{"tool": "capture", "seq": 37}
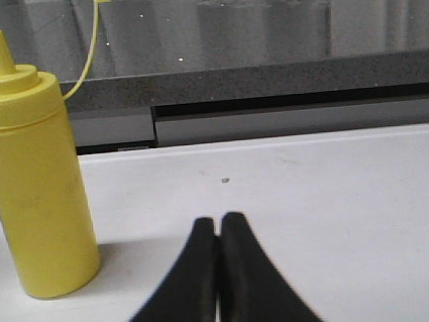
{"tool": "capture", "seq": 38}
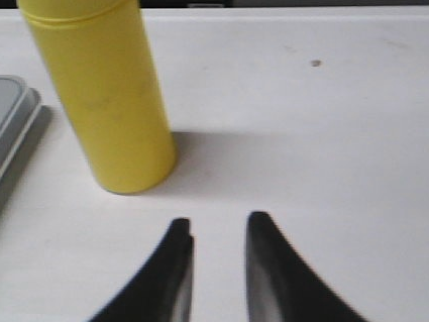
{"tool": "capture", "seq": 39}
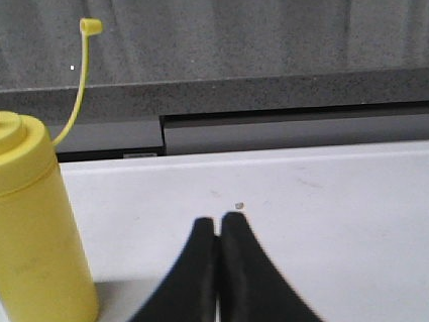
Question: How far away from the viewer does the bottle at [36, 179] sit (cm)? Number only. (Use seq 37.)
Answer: 34.9

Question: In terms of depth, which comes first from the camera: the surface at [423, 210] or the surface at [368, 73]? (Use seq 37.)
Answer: surface at [423, 210]

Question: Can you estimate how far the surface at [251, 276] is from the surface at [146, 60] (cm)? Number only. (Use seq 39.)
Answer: 49.6

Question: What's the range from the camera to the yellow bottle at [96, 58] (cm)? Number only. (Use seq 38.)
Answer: 26.7

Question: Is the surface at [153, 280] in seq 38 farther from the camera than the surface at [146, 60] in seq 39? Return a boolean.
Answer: false

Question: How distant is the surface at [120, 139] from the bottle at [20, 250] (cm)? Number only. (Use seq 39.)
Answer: 27.1

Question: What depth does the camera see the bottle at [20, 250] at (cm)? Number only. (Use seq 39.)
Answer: 31.2

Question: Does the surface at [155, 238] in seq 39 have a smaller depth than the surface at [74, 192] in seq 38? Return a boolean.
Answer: false

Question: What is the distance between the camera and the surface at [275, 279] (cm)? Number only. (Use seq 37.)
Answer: 8.7

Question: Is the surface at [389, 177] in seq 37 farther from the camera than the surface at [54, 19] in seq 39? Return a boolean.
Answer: false

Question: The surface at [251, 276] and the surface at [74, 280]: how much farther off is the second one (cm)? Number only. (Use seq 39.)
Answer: 26.2

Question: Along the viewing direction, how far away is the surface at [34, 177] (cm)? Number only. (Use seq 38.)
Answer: 37.5

